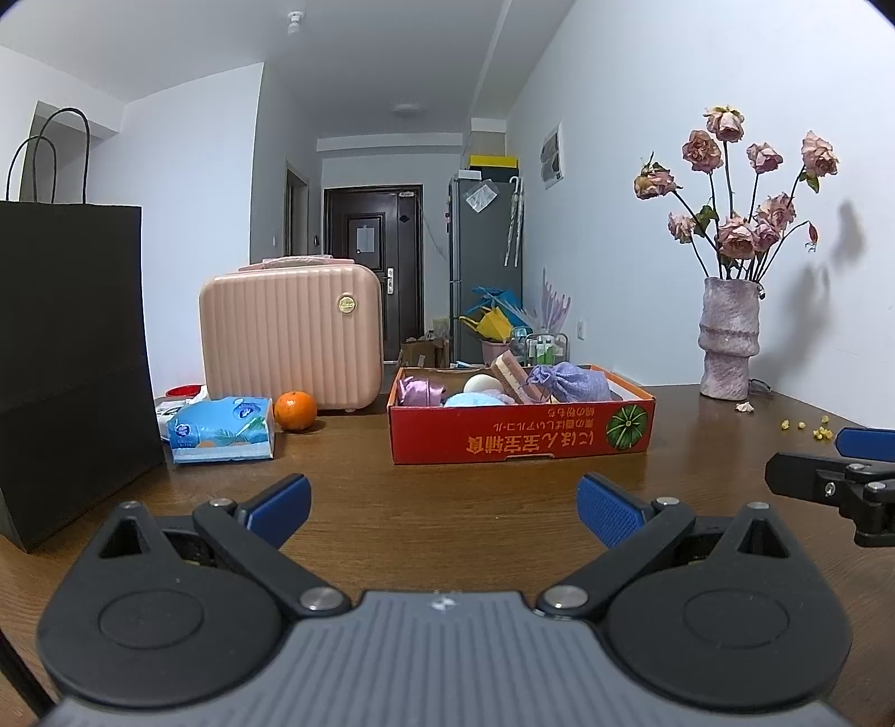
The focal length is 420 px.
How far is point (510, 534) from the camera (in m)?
0.33
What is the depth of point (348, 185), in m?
4.50
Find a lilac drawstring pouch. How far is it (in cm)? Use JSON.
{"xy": [573, 385], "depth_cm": 49.2}
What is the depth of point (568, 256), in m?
2.20
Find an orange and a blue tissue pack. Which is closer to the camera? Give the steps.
Orange: at (296, 407), depth ≈ 57.0 cm
Blue tissue pack: at (234, 428), depth ≈ 45.7 cm
Comparison: 45.7 < 57.0
Closer: blue tissue pack
